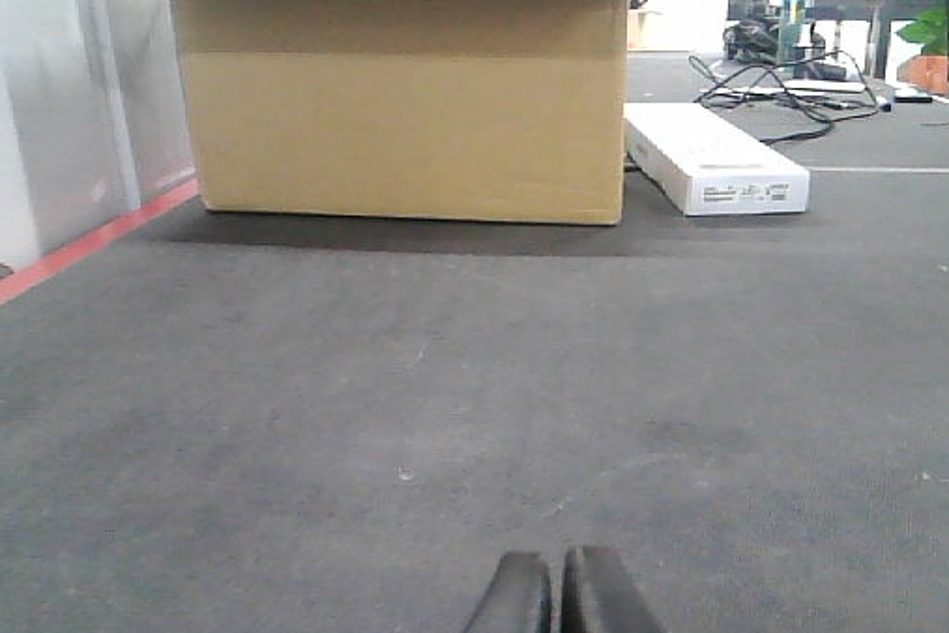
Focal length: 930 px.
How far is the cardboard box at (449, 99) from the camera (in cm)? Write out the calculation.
Real span: about 44.5 cm
Edges: (186, 99), (624, 99)
Span in the image = 624 - 186 = 438 px
Depth = focal length * real span / span in the image = 930 * 44.5 / 438 = 94.5 cm
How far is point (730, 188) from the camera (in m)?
1.034
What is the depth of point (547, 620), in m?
0.101
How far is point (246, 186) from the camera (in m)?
0.995
